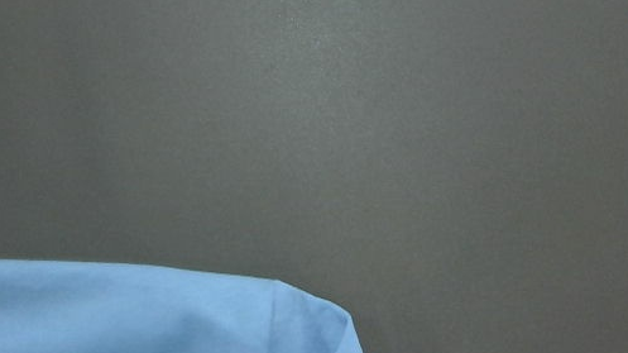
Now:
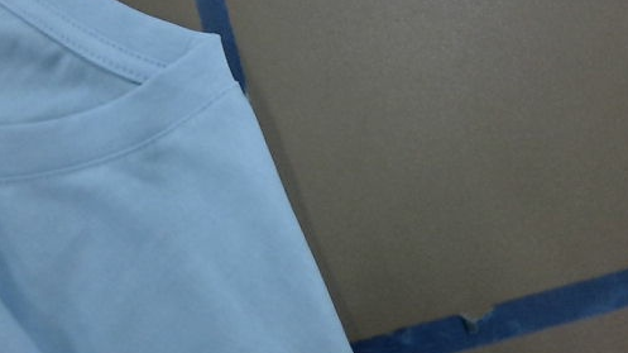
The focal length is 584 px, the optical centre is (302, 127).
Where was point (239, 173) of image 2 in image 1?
out of view
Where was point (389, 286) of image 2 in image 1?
out of view
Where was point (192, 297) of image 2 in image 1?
out of view
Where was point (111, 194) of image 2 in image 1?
out of view
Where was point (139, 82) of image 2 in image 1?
out of view
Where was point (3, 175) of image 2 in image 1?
out of view
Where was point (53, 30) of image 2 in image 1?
out of view
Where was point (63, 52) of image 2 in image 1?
out of view
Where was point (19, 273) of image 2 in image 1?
out of view
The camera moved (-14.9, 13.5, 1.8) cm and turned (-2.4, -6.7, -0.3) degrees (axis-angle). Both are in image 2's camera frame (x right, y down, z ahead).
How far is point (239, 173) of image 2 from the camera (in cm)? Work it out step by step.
Same point in image 1: out of view, so can't triangulate
Depth ≈ 18.6 cm
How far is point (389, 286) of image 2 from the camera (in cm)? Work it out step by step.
Same point in image 1: out of view, so can't triangulate
Depth ≈ 17.4 cm
